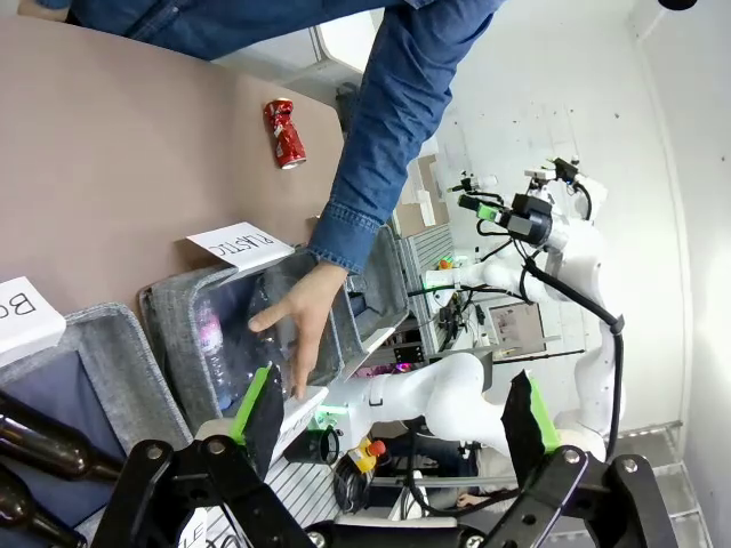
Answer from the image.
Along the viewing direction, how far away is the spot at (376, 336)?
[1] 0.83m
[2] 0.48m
1
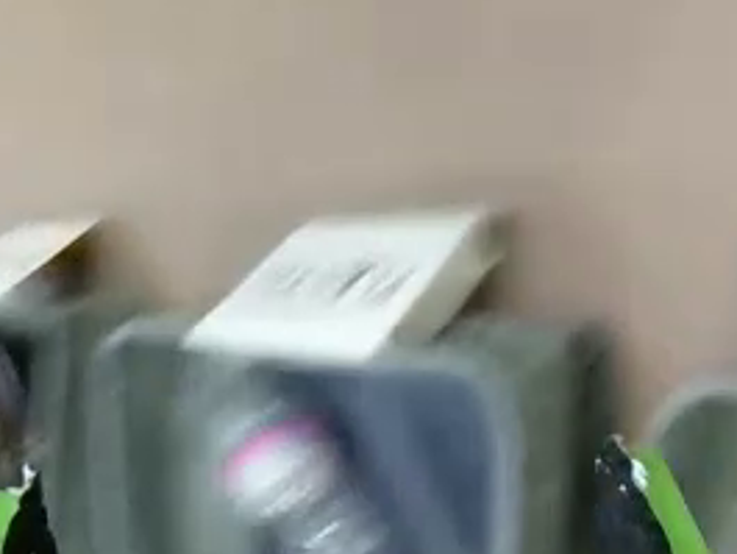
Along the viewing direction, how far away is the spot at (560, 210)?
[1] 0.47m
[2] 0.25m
1
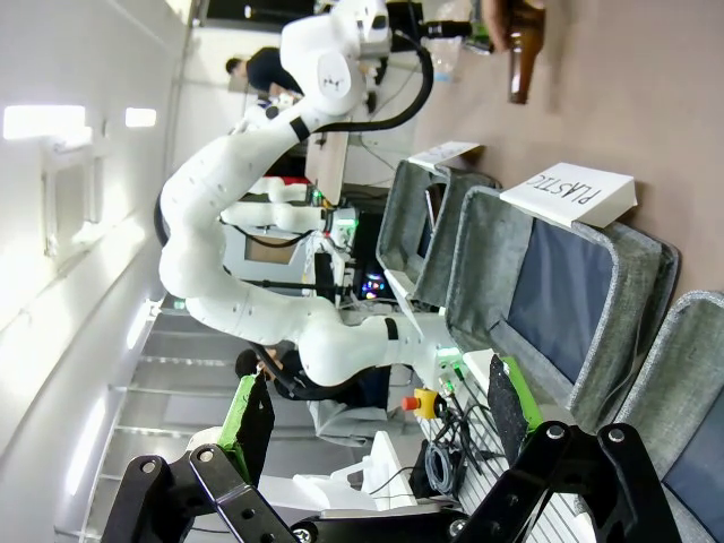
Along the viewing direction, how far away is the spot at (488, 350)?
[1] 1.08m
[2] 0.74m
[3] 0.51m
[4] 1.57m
3
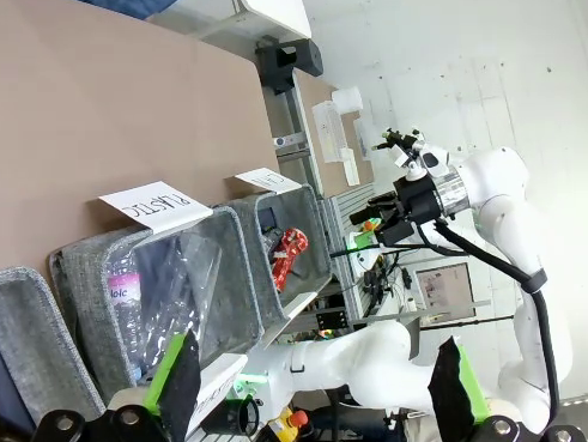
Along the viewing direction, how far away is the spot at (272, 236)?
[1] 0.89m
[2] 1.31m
1
